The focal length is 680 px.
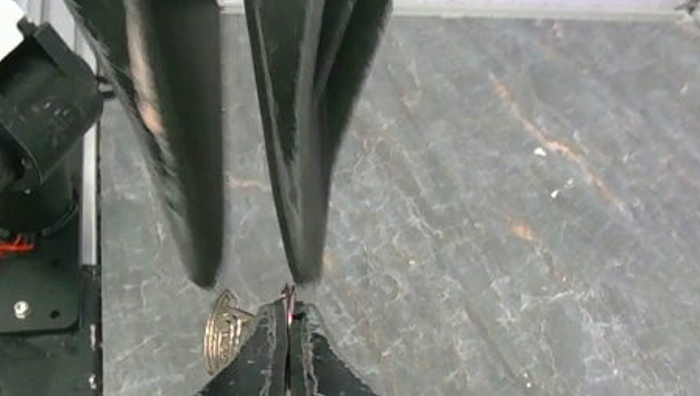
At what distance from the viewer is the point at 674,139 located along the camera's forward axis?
2.202 feet

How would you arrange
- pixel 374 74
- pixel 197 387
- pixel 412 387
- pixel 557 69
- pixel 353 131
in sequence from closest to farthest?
pixel 197 387
pixel 412 387
pixel 353 131
pixel 374 74
pixel 557 69

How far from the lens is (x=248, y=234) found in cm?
50.2

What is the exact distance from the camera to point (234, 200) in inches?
20.35

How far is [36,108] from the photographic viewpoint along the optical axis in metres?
0.362

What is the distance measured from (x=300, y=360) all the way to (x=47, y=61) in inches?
12.95

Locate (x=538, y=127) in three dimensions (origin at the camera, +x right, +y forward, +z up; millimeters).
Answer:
(172, 641, 64)

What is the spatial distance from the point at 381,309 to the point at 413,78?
0.816 feet

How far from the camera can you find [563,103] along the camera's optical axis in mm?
668

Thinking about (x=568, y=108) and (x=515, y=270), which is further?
(x=568, y=108)

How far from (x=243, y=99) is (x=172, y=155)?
457mm

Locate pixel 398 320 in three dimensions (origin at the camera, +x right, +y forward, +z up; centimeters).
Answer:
(3.4, 48.6, -8.9)

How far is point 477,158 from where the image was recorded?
600 millimetres

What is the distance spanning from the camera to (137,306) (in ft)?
1.471

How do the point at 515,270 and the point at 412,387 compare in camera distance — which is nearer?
the point at 412,387

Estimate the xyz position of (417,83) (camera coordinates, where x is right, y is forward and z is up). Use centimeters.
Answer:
(6.1, 64.1, 10.5)

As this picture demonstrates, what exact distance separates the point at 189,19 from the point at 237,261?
1.143 ft

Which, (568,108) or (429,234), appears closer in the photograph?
(429,234)

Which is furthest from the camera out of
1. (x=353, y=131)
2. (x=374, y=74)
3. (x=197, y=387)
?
(x=374, y=74)

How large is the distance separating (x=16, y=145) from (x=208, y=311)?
17.0 cm

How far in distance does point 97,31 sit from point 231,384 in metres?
0.074

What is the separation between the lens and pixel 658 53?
0.749 meters

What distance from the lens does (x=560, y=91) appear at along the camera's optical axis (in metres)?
0.678
